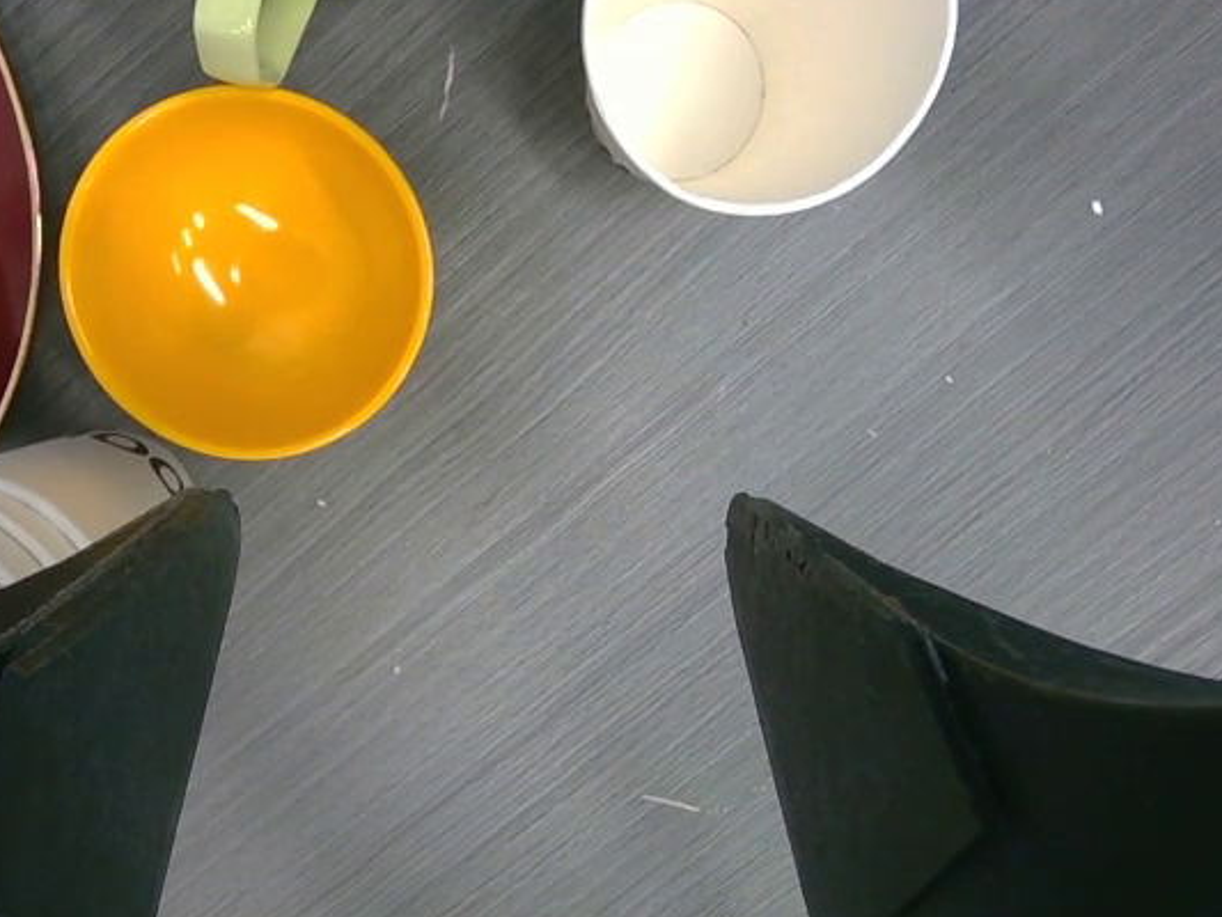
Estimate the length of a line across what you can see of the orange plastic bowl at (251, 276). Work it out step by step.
True size: about 11.1 cm
Opposite edges: (60, 272), (432, 272)
Size in the image = 432 - 60 = 372 px
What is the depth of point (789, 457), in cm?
34.1
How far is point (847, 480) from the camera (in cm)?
34.3
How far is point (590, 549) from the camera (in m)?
0.346
